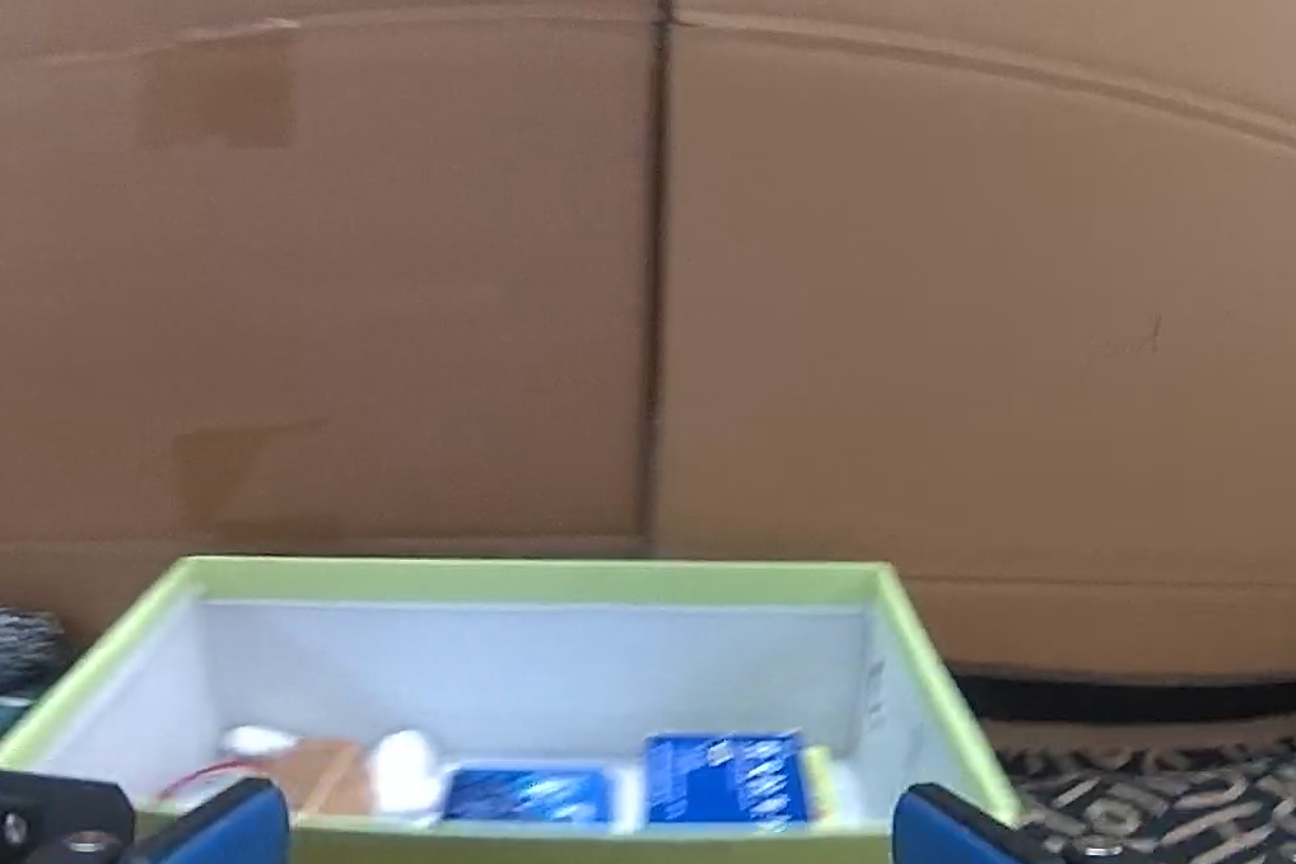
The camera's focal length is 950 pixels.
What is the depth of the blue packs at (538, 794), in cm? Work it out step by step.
Real size ~ 4.9 cm
Opposite edges: (448, 792), (609, 797)
Size in the image = sqrt((609 - 448)**2 + (797 - 792)**2) = 161 px
Depth = focal length * real size / size in the image = 950 * 4.9 / 161 = 28.9 cm
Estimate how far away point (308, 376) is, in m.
0.351
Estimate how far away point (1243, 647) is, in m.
0.377
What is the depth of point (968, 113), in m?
0.301
